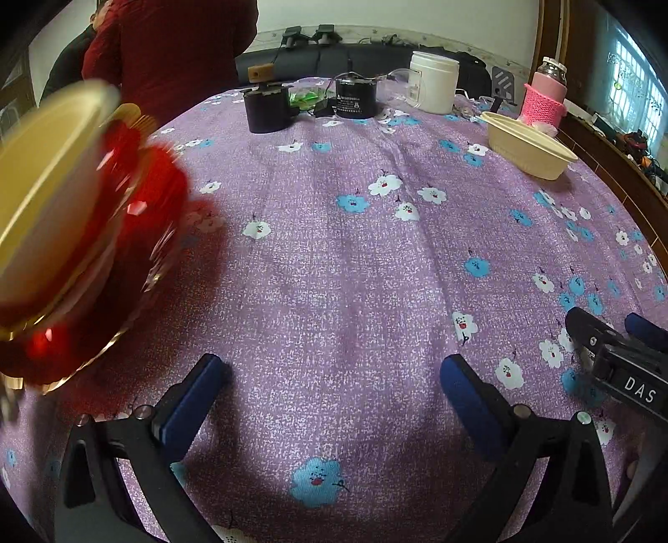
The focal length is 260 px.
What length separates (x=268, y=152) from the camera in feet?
0.769

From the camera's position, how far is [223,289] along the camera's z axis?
137 mm

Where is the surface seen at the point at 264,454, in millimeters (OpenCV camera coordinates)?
(-28, 72, 87)

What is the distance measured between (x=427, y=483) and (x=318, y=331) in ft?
0.291

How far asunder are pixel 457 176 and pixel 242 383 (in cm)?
23.9

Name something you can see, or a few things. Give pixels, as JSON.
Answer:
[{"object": "cream bowl", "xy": [46, 184]}, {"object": "tilted red dish", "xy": [138, 234]}]

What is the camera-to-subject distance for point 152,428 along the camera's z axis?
0.177 ft

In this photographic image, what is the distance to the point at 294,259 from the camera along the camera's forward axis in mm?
150

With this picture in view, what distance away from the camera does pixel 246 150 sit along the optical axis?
24.2cm

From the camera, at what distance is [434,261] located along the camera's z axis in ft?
0.482

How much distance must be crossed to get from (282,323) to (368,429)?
0.215 ft

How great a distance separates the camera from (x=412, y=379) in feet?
0.352

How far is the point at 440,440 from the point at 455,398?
0.022 meters

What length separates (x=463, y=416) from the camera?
0.080m

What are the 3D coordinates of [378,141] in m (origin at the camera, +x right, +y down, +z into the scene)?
(0.048, -0.147, 0.241)

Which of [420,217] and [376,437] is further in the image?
[420,217]

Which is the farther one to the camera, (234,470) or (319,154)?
(319,154)

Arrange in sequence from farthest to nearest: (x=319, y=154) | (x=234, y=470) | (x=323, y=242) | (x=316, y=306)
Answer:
1. (x=319, y=154)
2. (x=323, y=242)
3. (x=316, y=306)
4. (x=234, y=470)
